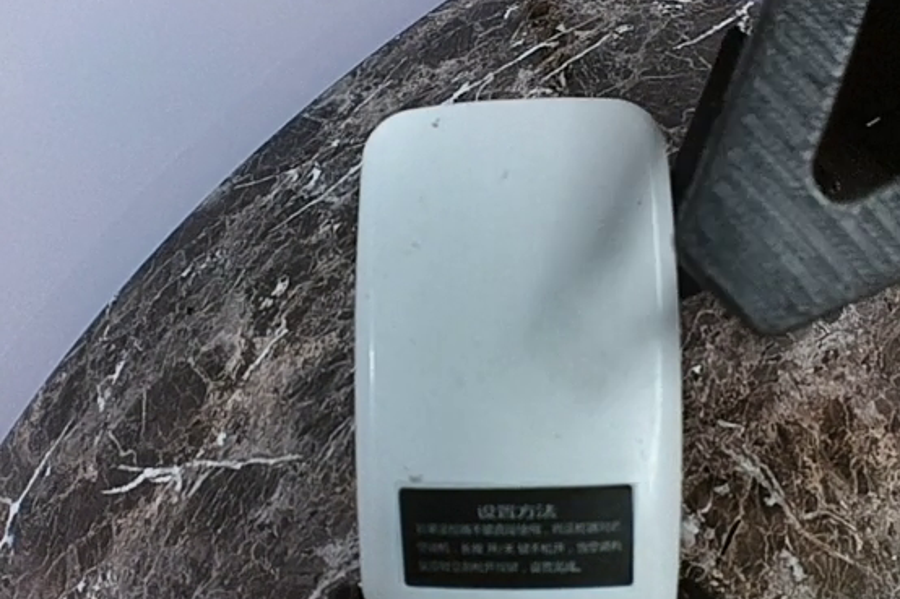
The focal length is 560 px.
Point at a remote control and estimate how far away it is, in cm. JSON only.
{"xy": [517, 331], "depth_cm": 8.5}
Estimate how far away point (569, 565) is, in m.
0.080
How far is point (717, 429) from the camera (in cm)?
23.8
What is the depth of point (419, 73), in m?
0.458
